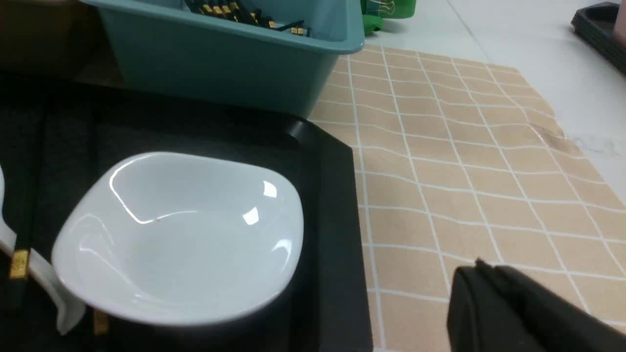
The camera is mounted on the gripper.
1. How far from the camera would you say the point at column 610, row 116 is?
584 millimetres.
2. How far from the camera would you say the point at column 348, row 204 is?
304 millimetres.
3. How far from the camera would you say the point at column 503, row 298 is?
94 millimetres.
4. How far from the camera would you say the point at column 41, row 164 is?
326 millimetres.
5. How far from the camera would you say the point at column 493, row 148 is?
462 millimetres.
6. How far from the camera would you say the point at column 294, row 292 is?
272 millimetres.
